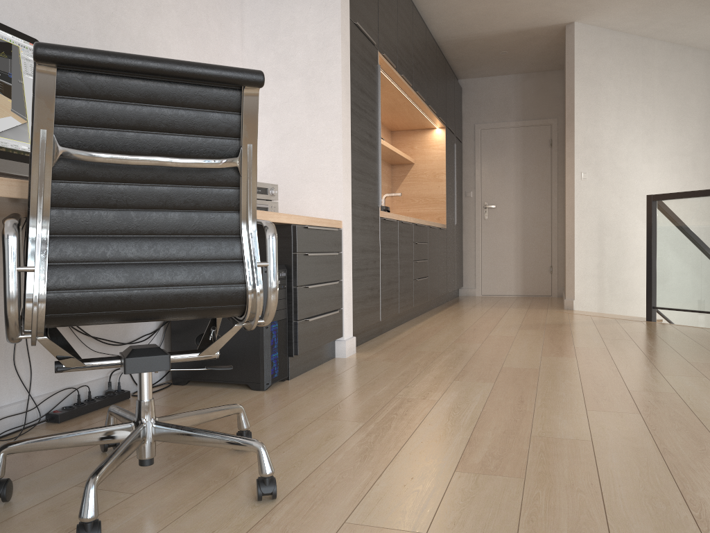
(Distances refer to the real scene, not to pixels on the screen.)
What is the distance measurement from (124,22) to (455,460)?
2156mm

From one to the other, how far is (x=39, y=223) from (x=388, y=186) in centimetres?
546

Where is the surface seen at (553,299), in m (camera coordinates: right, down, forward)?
(2.28, 0.38, 7.06)

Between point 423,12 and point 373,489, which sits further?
point 423,12

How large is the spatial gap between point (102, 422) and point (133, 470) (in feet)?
1.82

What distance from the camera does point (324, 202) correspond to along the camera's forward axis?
3.38 metres

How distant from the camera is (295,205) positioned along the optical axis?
3440 mm

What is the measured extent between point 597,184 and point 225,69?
5297 mm

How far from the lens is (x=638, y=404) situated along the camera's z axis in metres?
2.30

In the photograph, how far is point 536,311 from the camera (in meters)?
5.76

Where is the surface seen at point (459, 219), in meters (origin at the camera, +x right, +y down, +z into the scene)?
(1.26, -0.57, 7.42)

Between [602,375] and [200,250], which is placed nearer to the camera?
[200,250]

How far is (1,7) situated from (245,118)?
46.4 inches

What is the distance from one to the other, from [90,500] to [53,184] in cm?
64

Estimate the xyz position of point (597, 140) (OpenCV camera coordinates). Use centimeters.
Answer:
(233, -121, 591)

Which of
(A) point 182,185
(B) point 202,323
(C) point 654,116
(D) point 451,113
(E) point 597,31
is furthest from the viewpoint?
(D) point 451,113

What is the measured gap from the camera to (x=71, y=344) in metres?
2.27

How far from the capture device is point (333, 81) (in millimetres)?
3348

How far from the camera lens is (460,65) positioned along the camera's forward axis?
7080mm

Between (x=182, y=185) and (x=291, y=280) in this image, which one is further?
(x=291, y=280)

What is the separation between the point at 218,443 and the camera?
1462 millimetres

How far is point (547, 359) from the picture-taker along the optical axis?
10.6 feet

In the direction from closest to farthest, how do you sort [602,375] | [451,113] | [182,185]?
[182,185], [602,375], [451,113]
